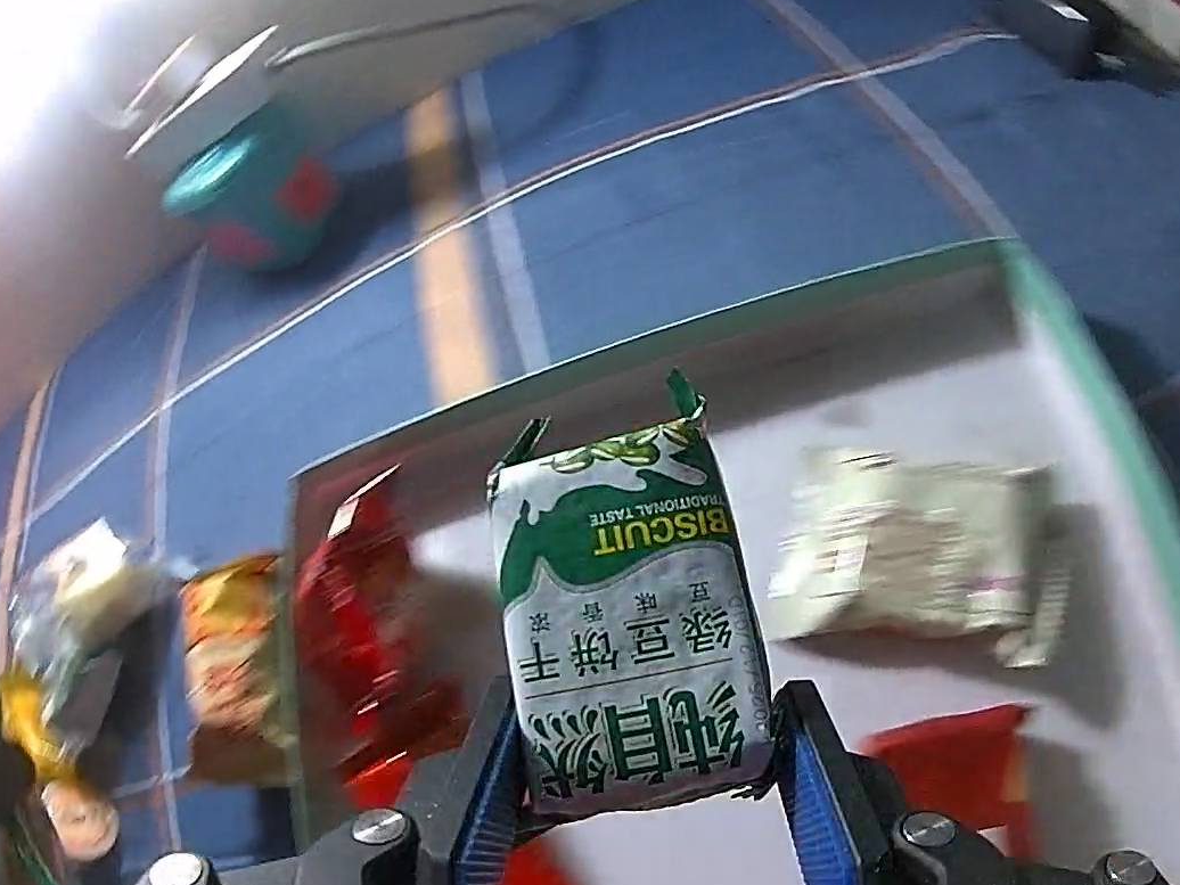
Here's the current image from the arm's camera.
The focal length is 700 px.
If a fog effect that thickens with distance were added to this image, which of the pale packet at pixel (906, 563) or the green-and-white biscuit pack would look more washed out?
the pale packet
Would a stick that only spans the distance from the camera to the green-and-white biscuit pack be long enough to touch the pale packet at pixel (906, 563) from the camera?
no
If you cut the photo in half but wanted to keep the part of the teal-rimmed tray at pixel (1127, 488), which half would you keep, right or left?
right
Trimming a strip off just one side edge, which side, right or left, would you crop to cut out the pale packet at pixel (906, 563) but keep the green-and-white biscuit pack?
right
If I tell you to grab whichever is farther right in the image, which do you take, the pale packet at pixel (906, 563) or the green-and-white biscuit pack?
the pale packet
